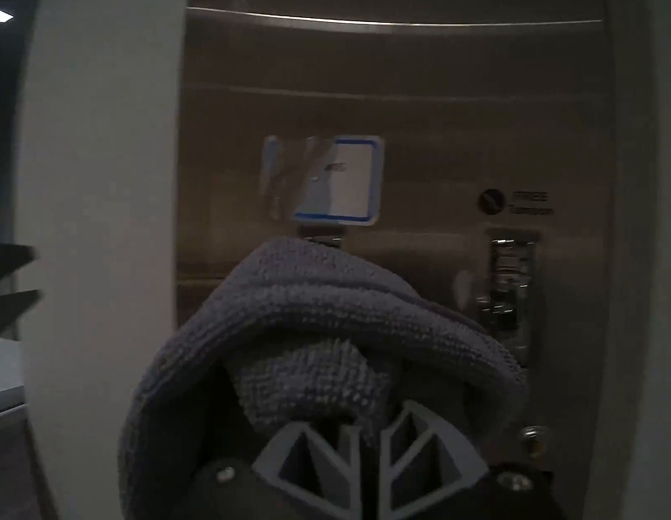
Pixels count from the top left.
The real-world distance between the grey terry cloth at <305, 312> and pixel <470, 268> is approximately seventeen centimetres.
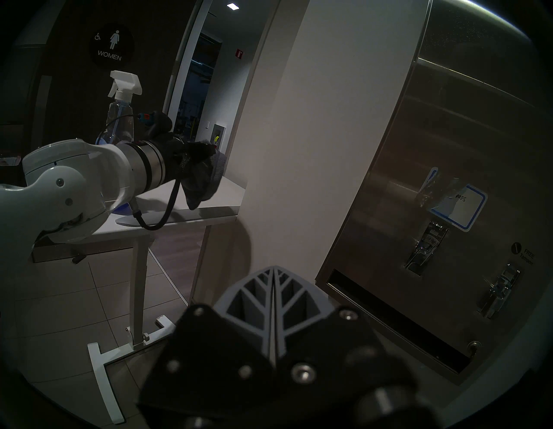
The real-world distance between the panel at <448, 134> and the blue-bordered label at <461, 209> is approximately ten centimetres.
